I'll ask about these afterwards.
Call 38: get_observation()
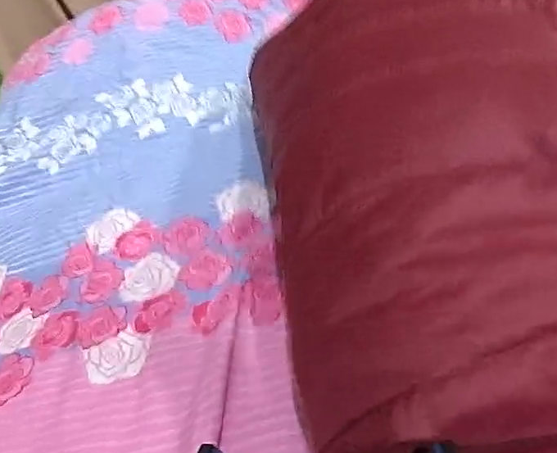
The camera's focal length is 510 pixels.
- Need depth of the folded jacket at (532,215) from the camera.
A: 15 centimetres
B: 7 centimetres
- A
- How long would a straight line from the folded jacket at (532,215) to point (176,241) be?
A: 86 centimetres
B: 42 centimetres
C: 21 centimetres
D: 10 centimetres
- C
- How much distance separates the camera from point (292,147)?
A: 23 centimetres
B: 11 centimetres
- A
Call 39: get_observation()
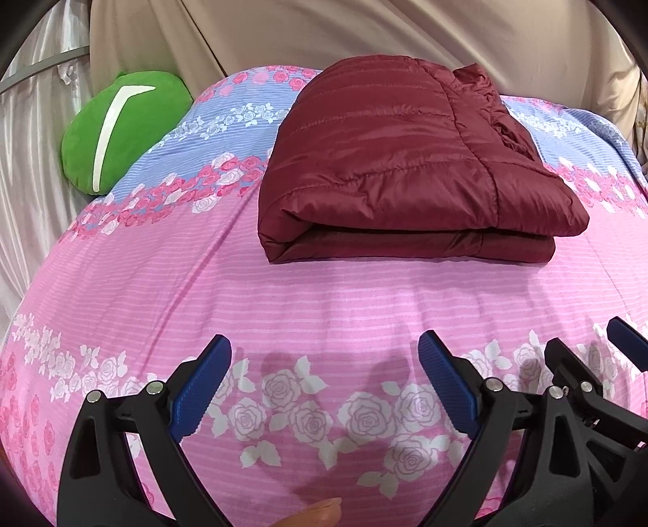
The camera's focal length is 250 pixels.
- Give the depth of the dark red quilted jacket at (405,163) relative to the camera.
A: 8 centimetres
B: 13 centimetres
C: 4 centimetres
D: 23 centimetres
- B
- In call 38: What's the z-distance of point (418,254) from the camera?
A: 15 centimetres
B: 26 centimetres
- A
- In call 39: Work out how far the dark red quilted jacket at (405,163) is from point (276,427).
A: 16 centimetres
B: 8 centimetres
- A
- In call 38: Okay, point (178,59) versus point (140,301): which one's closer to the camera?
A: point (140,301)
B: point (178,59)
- A
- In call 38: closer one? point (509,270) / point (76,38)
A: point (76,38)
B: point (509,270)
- B
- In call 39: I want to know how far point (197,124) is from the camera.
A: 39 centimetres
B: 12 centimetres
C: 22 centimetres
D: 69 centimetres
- A
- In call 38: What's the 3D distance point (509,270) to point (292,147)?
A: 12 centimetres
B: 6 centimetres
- A
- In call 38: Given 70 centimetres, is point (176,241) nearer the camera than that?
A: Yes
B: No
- A
